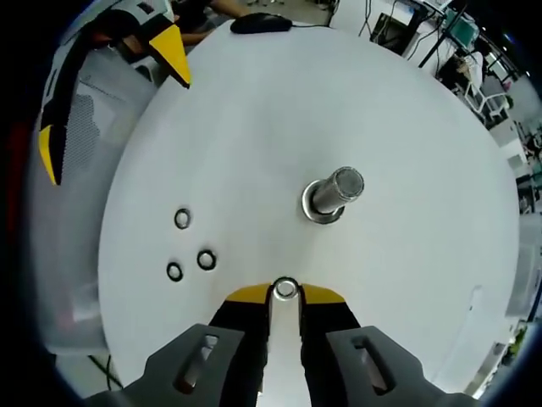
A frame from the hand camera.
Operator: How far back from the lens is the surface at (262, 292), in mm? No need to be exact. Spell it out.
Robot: ninety-one millimetres
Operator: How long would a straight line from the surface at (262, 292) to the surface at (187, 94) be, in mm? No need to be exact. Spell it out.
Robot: two hundred thirty-three millimetres
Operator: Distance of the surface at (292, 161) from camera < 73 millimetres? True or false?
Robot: false
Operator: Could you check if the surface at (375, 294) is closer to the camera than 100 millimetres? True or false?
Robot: false
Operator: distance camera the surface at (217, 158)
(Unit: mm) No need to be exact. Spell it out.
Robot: one hundred fifty-nine millimetres
